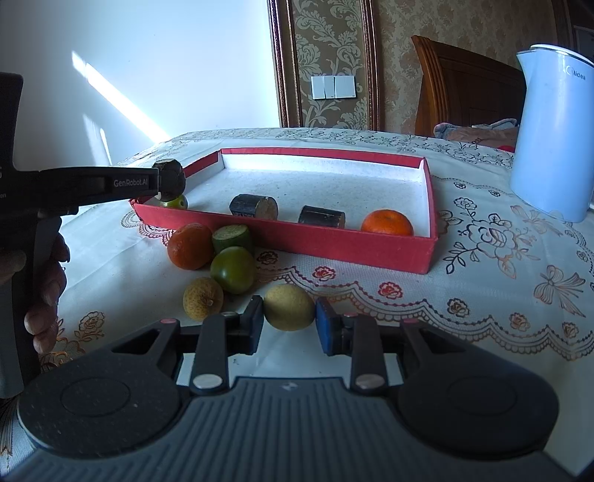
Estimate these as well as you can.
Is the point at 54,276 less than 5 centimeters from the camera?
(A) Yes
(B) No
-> (B) No
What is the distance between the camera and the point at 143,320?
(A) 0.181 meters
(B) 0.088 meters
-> (A) 0.181 meters
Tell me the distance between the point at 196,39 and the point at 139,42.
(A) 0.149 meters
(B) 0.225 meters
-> (B) 0.225 meters
